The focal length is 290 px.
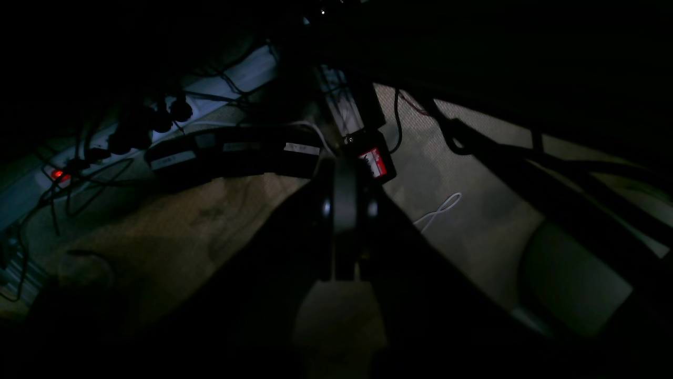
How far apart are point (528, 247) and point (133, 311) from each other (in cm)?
136.9

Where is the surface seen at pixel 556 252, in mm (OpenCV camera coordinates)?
(792, 223, 1048)

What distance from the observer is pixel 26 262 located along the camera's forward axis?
1.993 ft

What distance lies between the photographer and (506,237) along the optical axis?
3.577 ft

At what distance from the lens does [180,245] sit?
0.721m

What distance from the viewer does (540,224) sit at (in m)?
1.099

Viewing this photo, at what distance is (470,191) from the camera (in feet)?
3.102

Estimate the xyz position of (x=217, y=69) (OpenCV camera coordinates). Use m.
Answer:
(-0.238, -0.234, 0.543)

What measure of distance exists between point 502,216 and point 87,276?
1.241 meters

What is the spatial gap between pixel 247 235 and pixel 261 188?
0.461 ft

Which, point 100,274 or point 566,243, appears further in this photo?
point 566,243

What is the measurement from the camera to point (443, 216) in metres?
0.957

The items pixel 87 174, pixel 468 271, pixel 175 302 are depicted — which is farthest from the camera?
pixel 468 271

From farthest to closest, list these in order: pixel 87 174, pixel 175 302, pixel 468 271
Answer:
pixel 468 271
pixel 175 302
pixel 87 174

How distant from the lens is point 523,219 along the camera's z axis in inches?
42.22

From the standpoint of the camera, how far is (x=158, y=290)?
0.755m

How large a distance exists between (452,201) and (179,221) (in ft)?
2.625

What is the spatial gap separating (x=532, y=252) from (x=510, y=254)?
0.084 metres

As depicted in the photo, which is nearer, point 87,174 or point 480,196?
point 87,174

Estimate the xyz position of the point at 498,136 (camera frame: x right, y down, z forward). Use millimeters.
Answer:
(493, -176, 897)

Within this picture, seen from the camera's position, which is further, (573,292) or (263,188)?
(573,292)

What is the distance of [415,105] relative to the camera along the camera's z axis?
767 millimetres

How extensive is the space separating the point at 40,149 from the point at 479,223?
117.6 cm
